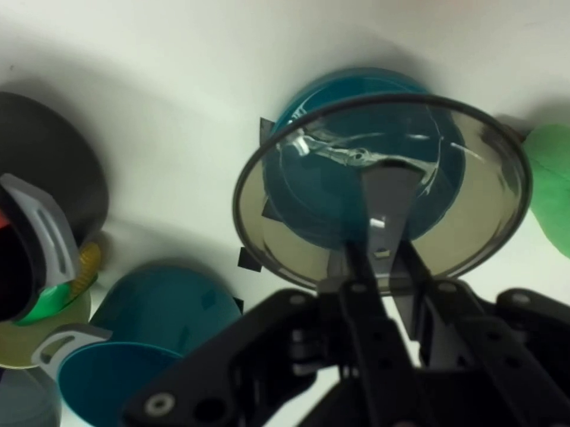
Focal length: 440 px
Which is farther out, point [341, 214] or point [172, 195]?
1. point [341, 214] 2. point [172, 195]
2
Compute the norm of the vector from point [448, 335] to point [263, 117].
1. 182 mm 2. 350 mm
1
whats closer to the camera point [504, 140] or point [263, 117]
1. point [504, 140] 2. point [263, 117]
1
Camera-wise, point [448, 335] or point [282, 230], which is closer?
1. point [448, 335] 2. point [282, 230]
1
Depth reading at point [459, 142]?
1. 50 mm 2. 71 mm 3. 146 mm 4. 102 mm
3
